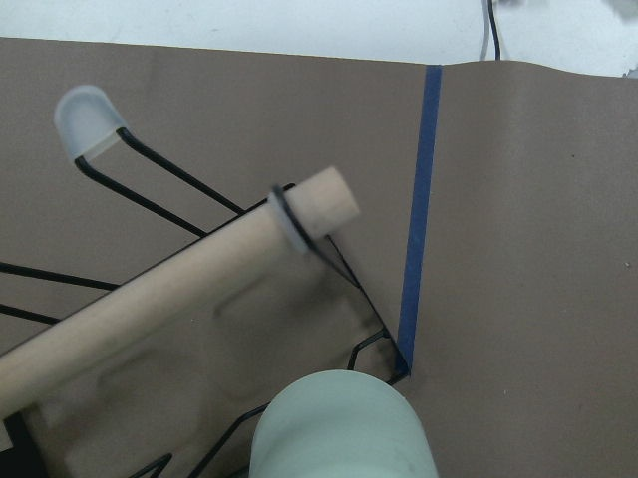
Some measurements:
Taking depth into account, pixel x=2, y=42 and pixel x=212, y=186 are 0.206 metres apart.
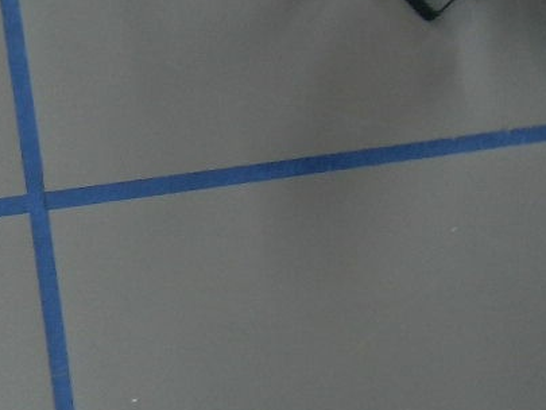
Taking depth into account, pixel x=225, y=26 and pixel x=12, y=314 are 0.197 metres apart.
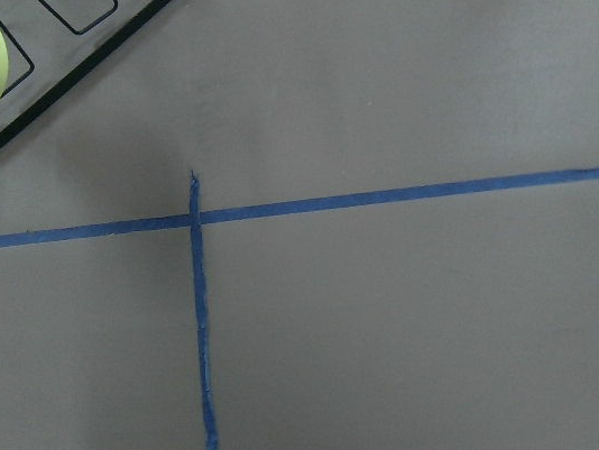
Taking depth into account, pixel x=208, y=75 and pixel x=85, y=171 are 0.128 metres apart.
